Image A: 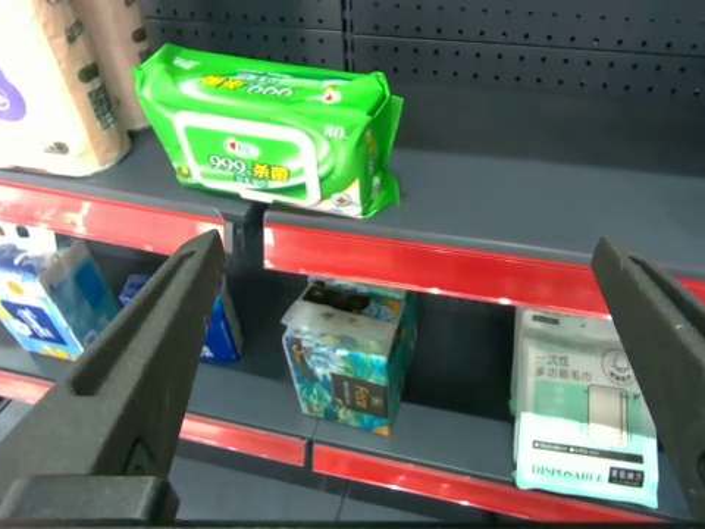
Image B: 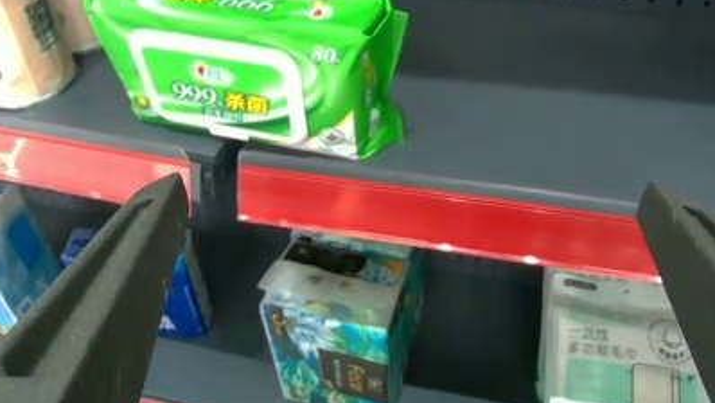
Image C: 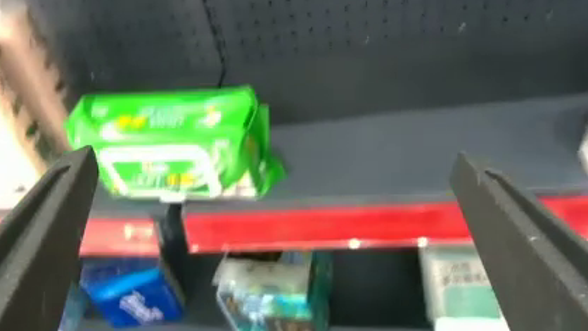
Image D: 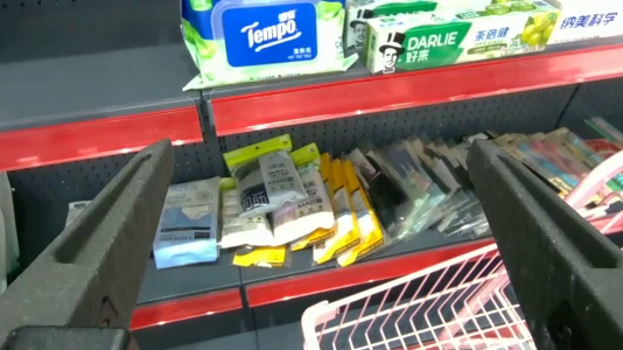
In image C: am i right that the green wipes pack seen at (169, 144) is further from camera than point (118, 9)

Nope

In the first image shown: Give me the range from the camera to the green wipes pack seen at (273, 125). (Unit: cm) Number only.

35.0

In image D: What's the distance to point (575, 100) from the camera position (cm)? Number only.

103.0

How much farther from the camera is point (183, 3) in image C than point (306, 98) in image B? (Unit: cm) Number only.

28.6

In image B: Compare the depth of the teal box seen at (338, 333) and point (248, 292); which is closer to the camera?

teal box seen at (338, 333)

